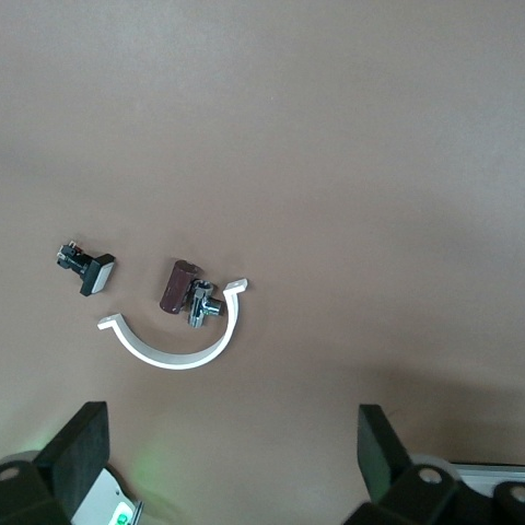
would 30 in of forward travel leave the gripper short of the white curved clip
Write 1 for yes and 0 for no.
0

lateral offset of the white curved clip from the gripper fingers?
Left 4.0 in

